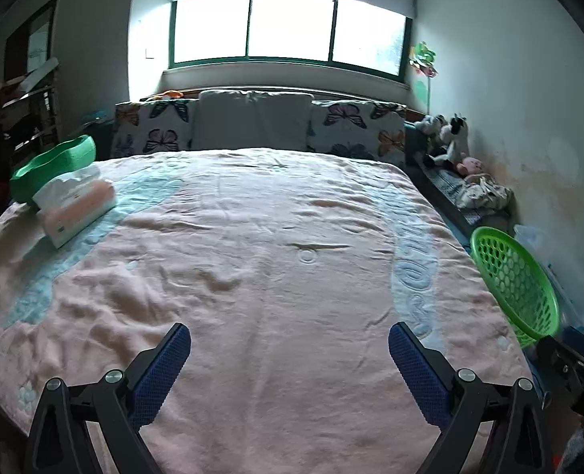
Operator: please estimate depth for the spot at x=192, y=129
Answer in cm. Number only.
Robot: 112.1
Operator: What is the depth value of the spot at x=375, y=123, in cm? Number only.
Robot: 114.6
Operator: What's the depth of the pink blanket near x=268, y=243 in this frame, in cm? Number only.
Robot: 31.8
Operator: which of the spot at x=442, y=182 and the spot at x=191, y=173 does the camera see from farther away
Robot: spot at x=442, y=182
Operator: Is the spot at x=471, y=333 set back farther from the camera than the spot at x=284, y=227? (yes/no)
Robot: No.
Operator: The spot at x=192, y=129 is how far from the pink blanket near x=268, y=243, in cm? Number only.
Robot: 109.9
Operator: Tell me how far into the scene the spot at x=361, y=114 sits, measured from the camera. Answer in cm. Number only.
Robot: 113.0
